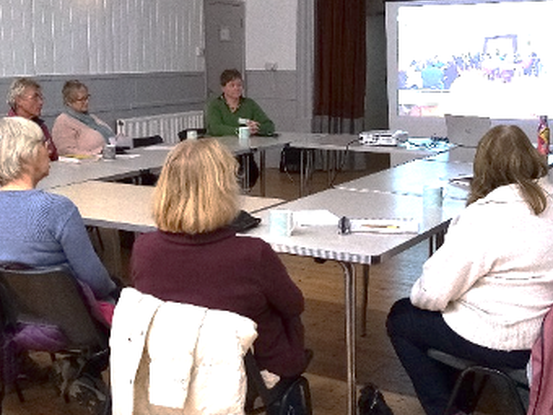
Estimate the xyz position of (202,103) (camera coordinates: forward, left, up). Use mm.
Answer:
(8576, 788, 1109)

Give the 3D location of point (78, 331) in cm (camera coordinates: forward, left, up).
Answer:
(253, 61, -38)

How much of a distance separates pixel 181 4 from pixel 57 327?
19.8 ft

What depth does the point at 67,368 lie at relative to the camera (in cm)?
299

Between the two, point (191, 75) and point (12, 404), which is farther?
point (191, 75)

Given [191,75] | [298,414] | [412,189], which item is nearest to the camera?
[298,414]

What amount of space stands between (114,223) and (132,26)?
4870mm

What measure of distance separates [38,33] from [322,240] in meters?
4.61

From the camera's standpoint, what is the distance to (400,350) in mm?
2671

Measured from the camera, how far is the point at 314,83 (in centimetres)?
881

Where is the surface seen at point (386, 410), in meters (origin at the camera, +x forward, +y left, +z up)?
(2.59, -0.34, -0.63)

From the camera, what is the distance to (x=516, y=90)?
6.88 meters

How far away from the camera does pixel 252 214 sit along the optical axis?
126 inches

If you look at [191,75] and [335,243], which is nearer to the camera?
[335,243]

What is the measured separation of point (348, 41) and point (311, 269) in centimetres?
425

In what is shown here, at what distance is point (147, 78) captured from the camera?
25.4ft

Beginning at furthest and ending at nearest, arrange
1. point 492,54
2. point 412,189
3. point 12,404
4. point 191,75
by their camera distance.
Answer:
point 191,75 > point 492,54 > point 412,189 > point 12,404

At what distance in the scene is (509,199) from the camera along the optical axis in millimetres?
2347

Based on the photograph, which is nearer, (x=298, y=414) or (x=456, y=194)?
(x=298, y=414)

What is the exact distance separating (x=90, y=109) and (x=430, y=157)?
3.44 metres

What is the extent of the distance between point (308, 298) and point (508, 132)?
2.07 m

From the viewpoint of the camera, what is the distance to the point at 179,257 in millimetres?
2123

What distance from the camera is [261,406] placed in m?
2.35
